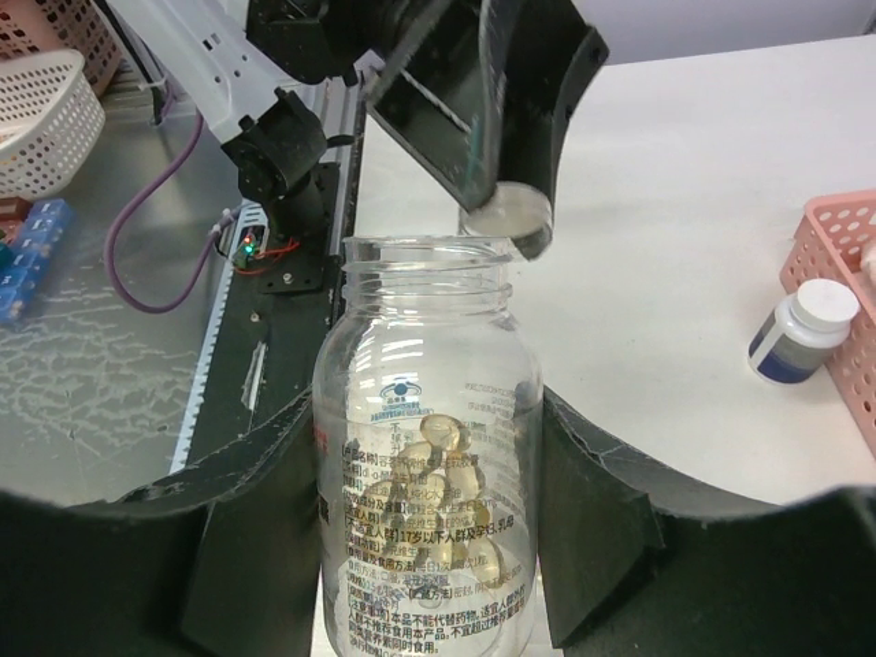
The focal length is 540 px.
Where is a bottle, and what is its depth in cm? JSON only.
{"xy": [427, 377], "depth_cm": 9.9}
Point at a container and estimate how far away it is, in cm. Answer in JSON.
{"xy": [838, 225], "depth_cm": 44.3}
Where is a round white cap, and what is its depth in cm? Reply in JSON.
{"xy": [826, 304], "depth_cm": 37.2}
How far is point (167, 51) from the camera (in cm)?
42.4
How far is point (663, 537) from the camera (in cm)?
5.9
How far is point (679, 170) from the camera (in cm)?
58.3
